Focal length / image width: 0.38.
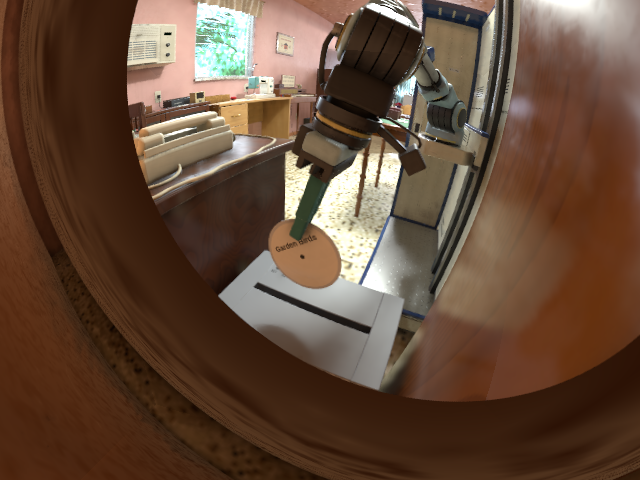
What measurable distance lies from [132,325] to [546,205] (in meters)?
0.228

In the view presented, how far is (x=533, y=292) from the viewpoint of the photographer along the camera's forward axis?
95 millimetres

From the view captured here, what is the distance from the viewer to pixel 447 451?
20mm

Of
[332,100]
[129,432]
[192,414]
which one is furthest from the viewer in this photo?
[192,414]

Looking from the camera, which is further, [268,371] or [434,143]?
[434,143]

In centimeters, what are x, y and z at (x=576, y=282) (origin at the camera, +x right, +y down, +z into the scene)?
(11.0, 1.8, 6.1)

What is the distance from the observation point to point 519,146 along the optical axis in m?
0.146

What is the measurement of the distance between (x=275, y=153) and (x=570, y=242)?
1.700 ft

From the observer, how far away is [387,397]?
0.052 ft

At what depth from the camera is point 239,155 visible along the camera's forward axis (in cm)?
43.6

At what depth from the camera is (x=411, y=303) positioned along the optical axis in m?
0.936

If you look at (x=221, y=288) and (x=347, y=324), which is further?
(x=221, y=288)

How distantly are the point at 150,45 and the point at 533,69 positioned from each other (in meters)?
2.334

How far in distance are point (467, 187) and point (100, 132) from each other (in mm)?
1012

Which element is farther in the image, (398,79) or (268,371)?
(398,79)

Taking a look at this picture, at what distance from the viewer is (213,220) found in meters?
0.417

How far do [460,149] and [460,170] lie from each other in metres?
0.498

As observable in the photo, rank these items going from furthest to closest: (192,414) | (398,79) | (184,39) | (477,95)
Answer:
(184,39) → (477,95) → (192,414) → (398,79)

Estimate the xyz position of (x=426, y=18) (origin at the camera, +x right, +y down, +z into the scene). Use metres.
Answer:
(0.555, -1.153, 0.802)

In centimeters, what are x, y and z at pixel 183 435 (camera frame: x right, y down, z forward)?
(-46.6, 66.8, 54.5)

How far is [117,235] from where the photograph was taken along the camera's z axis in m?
0.025

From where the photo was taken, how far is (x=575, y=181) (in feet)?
0.231

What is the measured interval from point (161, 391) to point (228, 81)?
9.930 feet
